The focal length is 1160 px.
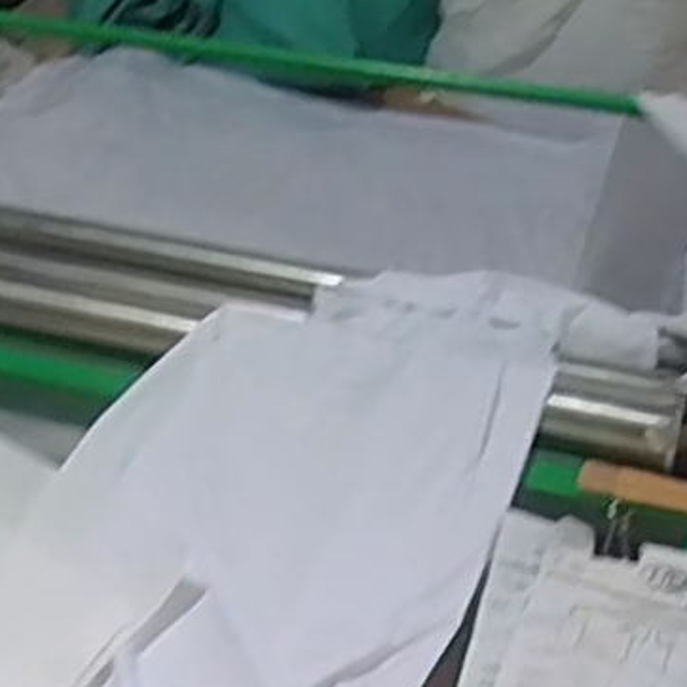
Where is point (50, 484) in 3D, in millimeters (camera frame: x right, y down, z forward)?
(-209, 102, 838)

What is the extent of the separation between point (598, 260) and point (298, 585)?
2.158 ft

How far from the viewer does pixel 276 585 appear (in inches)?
30.18

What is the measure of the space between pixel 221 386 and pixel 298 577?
0.196 meters

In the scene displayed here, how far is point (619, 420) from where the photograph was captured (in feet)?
2.914

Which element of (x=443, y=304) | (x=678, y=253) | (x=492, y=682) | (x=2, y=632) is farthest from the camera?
(x=678, y=253)

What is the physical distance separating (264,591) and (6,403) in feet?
1.003

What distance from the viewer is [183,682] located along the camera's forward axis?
2.337 ft

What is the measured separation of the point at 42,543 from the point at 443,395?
1.020ft

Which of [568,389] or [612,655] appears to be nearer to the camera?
[612,655]

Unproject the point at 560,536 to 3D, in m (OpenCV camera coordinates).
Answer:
(0.149, 0.132, 0.780)

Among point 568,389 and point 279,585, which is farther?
point 568,389

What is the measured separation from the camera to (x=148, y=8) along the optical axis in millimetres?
2615

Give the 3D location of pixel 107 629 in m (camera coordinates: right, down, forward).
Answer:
(-0.157, 0.190, 0.770)

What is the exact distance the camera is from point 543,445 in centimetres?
85.4

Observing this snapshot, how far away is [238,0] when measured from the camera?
246.4 centimetres

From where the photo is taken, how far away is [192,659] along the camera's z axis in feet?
2.384

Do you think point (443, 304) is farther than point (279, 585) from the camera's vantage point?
Yes

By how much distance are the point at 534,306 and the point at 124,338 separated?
0.371 m

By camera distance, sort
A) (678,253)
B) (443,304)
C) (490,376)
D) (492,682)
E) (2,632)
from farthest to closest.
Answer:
(678,253) > (443,304) > (490,376) > (2,632) > (492,682)

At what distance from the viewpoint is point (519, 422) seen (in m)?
0.870

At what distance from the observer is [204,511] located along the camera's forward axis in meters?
0.815

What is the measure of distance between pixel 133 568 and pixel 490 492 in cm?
25.2
